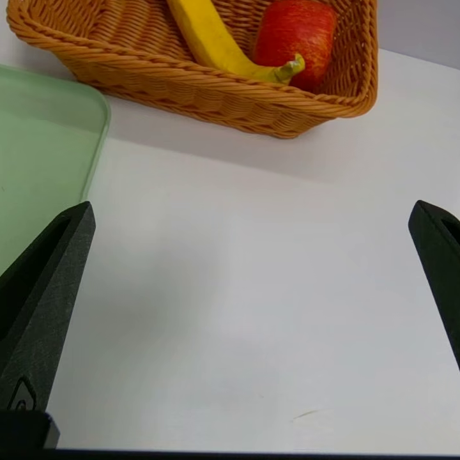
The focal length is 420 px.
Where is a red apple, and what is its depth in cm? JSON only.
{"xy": [298, 27], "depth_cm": 34.4}
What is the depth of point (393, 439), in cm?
30.6
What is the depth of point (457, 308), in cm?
9.3
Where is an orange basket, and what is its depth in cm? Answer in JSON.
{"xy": [136, 68], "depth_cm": 30.2}
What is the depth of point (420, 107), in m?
0.457
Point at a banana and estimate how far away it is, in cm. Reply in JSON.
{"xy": [218, 53], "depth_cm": 37.6}
